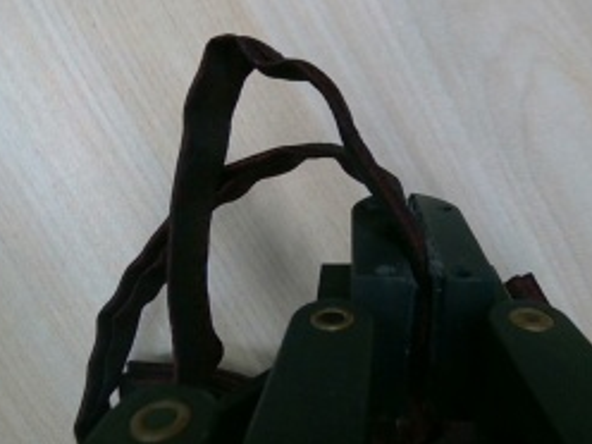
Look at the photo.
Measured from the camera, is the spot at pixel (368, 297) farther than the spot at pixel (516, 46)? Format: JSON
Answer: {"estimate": false}
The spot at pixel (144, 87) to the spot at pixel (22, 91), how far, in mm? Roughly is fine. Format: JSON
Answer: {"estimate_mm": 33}
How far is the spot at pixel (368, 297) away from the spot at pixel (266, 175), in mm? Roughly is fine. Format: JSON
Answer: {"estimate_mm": 77}
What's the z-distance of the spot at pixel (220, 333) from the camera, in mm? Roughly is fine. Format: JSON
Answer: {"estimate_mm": 156}
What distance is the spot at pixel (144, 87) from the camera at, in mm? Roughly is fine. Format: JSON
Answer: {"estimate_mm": 154}
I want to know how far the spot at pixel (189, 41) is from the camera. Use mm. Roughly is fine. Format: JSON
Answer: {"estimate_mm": 154}
